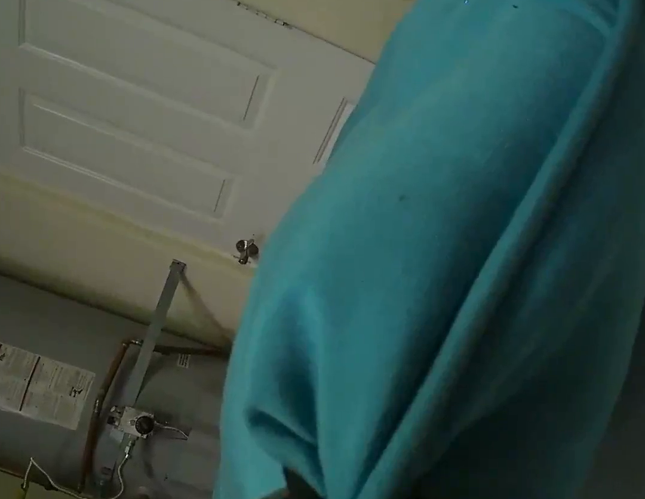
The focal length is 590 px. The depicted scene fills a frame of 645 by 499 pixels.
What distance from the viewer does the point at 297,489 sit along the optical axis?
0.371ft

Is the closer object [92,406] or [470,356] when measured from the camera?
[470,356]

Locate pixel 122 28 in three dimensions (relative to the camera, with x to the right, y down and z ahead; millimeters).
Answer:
(-470, -527, 1400)

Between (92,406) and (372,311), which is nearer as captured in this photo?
(372,311)

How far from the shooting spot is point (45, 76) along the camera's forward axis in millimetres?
1526

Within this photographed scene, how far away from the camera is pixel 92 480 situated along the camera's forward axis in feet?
5.674

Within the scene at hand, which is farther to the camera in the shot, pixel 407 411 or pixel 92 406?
pixel 92 406

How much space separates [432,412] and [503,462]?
3.1 cm

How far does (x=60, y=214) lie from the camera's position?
185.4 centimetres

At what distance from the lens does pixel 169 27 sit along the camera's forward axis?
1.382 metres

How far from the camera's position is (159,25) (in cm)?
138.2

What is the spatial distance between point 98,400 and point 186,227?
59.9 centimetres

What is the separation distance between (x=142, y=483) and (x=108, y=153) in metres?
1.006

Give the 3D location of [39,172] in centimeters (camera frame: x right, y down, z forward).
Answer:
(-86.0, -24.6, 177.7)

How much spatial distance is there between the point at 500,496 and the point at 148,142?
5.362ft

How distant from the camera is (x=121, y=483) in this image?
1.725 m

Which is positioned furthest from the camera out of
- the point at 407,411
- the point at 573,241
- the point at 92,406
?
the point at 92,406

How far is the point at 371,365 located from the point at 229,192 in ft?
5.372

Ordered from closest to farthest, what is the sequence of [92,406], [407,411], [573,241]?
[407,411], [573,241], [92,406]

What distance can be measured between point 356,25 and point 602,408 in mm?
1257

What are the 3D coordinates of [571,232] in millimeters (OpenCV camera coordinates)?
(58, -5, 133)

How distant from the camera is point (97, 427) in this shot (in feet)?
5.595

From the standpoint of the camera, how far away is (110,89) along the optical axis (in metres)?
1.527
